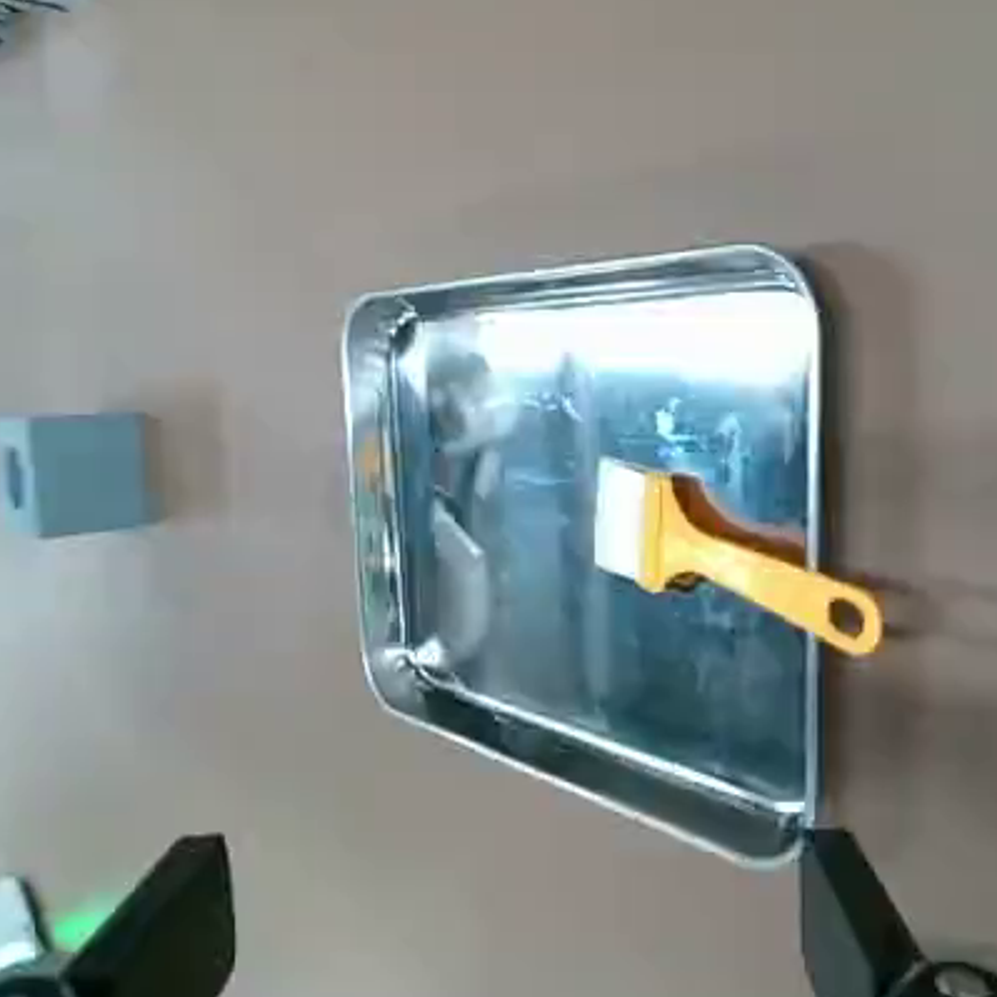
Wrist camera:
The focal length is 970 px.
In a 1x2 grid whose cells are indexed by increasing x, which cell contains the brush handle at 800,593, column 1 or column 0? column 1
After the wrist spins the camera 360 degrees about its viewing axis, where does the tray at 665,705 appear, left or right? right
If the tray at 665,705 were nudged away from the picture's centre line, which way would it travel, right or left? right
